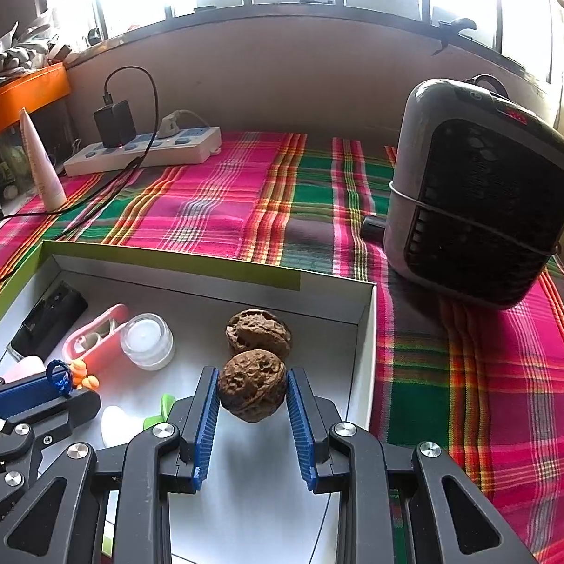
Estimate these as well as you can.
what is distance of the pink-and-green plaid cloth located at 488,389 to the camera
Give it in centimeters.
11.9
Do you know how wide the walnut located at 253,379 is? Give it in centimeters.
2.7
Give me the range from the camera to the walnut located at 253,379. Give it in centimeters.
10.6
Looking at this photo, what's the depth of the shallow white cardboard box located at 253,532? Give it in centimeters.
9.4
